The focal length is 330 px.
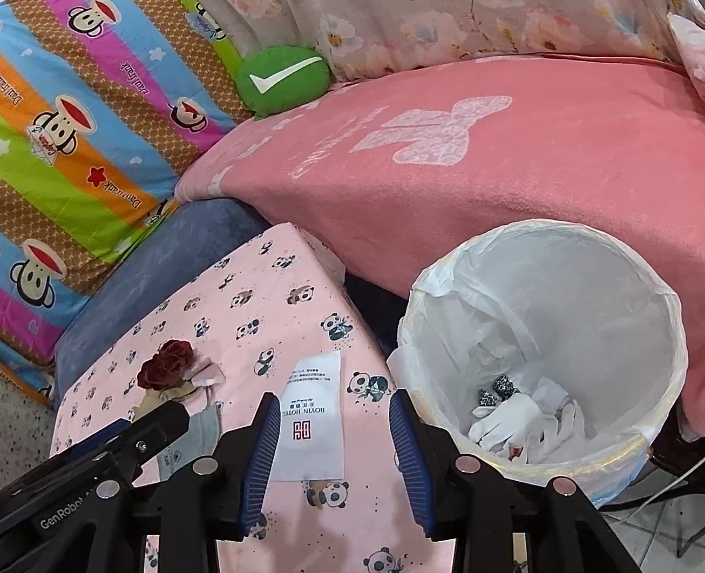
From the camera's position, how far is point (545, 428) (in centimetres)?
33.8

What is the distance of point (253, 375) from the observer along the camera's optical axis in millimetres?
324

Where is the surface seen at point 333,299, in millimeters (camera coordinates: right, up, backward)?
(-20, -14, -359)

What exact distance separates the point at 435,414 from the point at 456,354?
5.69 inches

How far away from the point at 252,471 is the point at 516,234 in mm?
314

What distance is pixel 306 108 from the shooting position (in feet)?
3.093

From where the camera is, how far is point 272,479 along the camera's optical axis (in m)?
0.232

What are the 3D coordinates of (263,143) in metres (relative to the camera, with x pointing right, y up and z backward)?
(-0.232, 0.390, -0.826)

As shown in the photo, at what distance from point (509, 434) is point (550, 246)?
0.729ft

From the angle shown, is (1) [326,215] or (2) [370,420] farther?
(1) [326,215]

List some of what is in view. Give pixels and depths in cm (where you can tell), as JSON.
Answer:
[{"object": "white-lined bin", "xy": [574, 294], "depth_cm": 31.1}, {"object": "striped cartoon quilt", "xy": [35, 148]}, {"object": "white printed paper packet", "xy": [312, 423], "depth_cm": 25.5}]

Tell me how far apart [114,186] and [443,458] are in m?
1.133

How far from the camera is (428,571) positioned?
14.5cm

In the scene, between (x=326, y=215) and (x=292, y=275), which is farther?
(x=326, y=215)

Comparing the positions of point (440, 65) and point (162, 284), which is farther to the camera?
point (440, 65)

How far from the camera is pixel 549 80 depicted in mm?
477

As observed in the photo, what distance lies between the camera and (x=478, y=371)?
39.8 centimetres

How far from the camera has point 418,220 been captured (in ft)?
1.384
